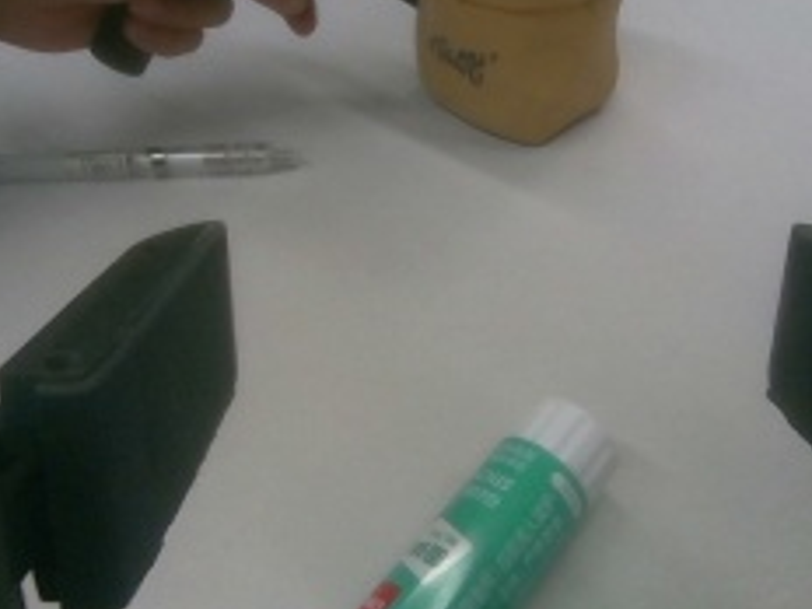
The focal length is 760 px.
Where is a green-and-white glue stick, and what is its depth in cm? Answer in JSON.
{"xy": [481, 530], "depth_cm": 15.6}
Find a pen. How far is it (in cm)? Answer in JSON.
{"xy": [127, 162], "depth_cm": 30.5}
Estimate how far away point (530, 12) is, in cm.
26.8
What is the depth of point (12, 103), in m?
0.364
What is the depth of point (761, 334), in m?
0.222
